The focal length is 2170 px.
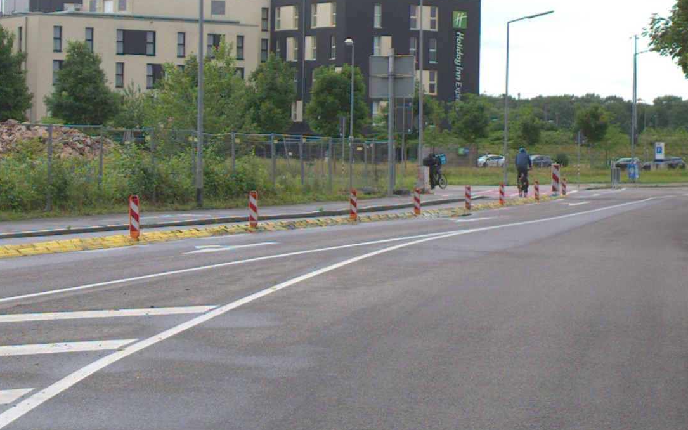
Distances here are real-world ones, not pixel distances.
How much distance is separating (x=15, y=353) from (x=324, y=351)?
2508mm

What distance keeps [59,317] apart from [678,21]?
121 ft

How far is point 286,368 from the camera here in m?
15.0

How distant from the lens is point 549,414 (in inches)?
511

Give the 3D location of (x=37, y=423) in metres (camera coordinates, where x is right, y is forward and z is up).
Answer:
(-1.64, 11.62, -1.11)

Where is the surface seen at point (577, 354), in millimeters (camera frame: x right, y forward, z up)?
(1789, 16774, -1055)

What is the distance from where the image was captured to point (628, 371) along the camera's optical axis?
1571 cm

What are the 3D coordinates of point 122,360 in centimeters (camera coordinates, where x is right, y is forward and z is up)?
(-152, 1491, -99)

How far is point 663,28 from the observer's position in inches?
2112

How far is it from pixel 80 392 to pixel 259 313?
20.2 feet

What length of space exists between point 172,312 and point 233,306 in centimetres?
117

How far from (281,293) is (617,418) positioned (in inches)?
370

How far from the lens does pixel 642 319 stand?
20347 millimetres

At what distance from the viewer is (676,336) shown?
737 inches

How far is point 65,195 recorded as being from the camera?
152 ft

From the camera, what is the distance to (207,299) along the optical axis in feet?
68.3

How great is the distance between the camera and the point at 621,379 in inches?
595
